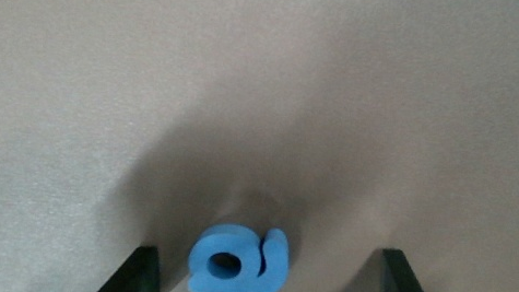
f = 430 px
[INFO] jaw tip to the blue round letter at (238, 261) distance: 0.02 m
